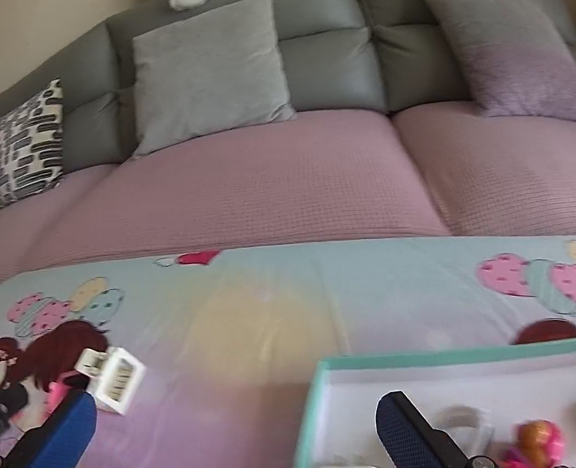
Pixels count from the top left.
**Question:** What depth would a depth sensor at the camera report for the teal-rimmed box at x=469, y=353 in inches? Roughly is fine.
**Answer:** approx. 7 inches

**Question:** Given 4 inches, is the surface at x=486, y=315 nearer the camera than that?
**Answer:** no

**Question:** Has the surface at x=429, y=168 got more than 10 inches of space between it and the camera?
**Answer:** yes

**Question:** Would the surface at x=120, y=127 be farther from the viewpoint than the surface at x=173, y=110?
**Answer:** yes

**Question:** Give me the range from the camera to the surface at x=367, y=182. (in inches) Roughly is fine.
**Answer:** approx. 18 inches

**Question:** Give the 3D distance separating the surface at x=429, y=168 and the teal-rimmed box at x=469, y=353. (in inches) Roughly is fine.
**Answer:** approx. 16 inches

